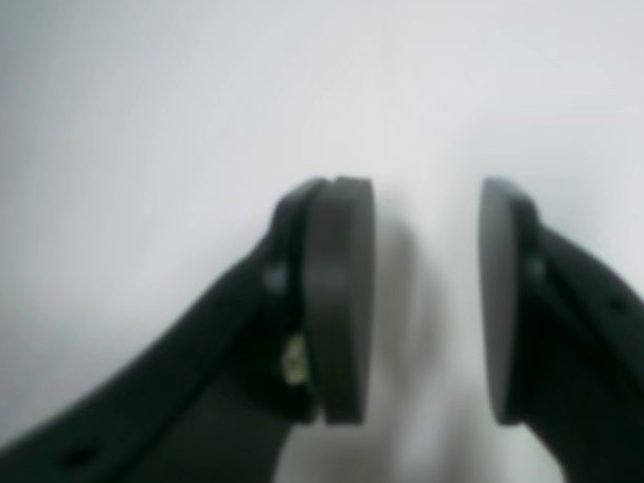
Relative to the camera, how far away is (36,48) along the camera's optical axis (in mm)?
195

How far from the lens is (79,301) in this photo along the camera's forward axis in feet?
0.55

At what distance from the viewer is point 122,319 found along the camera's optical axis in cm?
16.3

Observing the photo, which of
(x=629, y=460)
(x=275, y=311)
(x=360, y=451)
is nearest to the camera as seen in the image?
(x=629, y=460)

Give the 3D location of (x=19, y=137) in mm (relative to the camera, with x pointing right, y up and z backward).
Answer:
(-86, 30, -187)

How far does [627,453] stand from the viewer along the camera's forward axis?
2.46 inches

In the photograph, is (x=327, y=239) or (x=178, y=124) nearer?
(x=327, y=239)

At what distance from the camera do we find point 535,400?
3.56 inches

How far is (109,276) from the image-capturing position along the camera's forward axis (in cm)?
16.7

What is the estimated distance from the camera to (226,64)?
0.587 ft

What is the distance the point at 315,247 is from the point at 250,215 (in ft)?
0.25

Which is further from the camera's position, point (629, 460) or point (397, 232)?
point (397, 232)

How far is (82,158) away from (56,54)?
0.121 feet

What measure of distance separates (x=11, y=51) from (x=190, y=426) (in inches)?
6.71

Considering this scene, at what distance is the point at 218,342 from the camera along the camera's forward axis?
0.254 feet

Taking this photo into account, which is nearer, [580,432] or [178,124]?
[580,432]

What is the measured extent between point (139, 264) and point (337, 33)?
86mm

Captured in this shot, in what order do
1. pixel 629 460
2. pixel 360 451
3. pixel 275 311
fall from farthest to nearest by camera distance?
pixel 360 451
pixel 275 311
pixel 629 460

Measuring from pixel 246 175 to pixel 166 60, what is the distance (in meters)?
0.05

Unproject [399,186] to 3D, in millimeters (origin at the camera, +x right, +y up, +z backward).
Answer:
(22, 15, -157)

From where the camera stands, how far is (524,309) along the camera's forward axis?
0.08 meters

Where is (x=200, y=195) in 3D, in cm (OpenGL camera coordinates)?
(-3.2, 1.2, -16.7)

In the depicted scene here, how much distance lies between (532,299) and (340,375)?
0.03 meters
